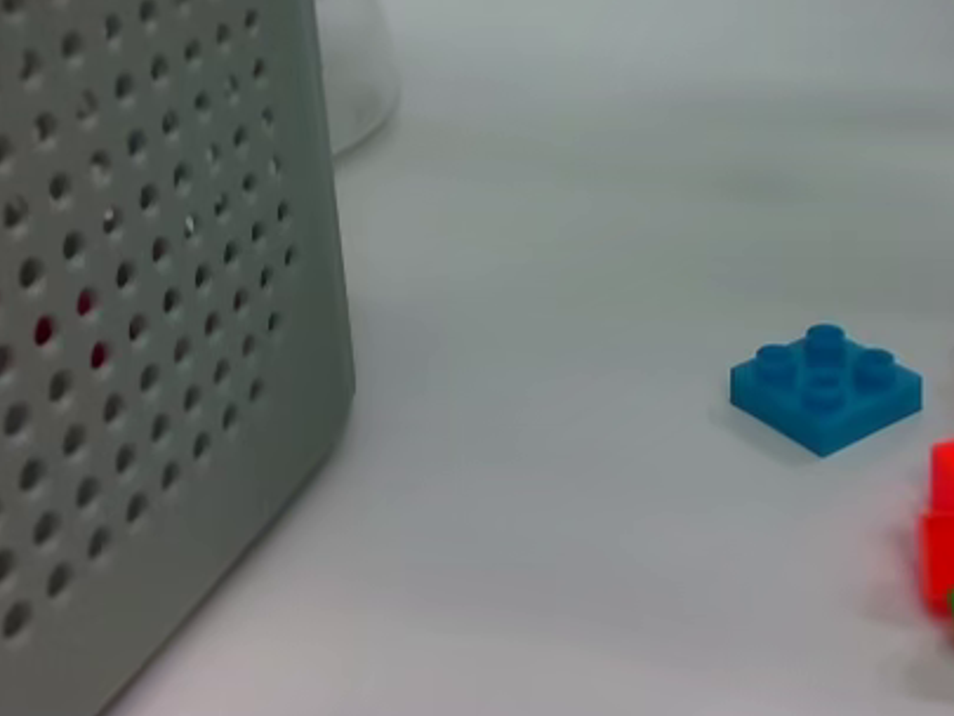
### Is the width of the blue block located at (825, 389) under 8cm?
yes

### Right or left? Which way must the blue block located at (825, 389) be moved for it to appear horizontally centred in the photo?
left

